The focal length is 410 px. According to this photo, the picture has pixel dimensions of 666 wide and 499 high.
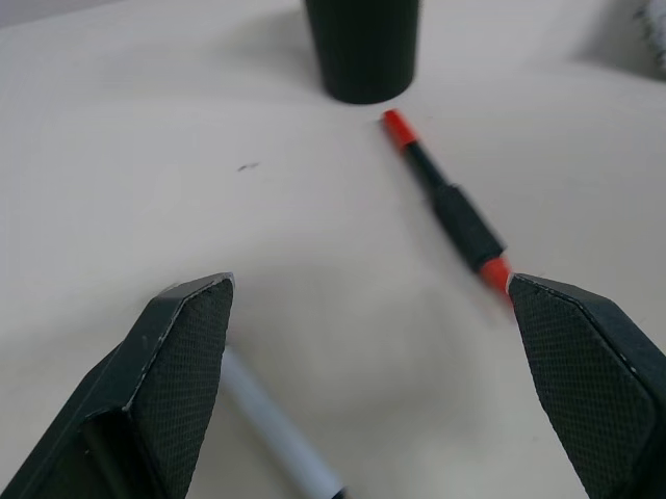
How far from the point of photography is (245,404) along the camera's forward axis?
0.142 m

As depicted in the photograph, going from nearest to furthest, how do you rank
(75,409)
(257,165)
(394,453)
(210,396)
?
(75,409)
(210,396)
(394,453)
(257,165)

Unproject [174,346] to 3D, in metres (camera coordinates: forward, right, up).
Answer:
(0.068, -0.027, -0.016)

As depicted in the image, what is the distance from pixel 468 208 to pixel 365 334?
7.2 centimetres

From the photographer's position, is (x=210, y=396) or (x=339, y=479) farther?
(x=339, y=479)

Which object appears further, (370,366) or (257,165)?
(257,165)

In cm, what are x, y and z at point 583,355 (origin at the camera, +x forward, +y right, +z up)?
(7.2, 4.4, -1.8)

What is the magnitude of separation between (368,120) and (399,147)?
0.108ft

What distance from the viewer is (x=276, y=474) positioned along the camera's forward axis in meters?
0.128

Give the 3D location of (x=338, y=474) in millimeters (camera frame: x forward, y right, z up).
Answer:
(125, 2, -69)

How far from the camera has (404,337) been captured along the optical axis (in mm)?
149

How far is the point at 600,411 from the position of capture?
6.7 centimetres

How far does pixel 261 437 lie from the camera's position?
13.5 centimetres

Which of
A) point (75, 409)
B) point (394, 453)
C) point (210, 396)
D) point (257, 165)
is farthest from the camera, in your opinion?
point (257, 165)

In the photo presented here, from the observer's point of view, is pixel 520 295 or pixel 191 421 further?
pixel 520 295

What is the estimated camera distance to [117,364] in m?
0.062

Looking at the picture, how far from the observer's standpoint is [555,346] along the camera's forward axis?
0.266 ft

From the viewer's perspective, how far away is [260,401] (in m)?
0.142

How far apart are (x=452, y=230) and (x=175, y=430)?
0.139 meters

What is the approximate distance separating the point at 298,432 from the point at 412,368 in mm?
44

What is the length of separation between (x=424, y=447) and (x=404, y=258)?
0.078 m

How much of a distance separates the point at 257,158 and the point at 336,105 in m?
0.061

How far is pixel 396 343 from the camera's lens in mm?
148
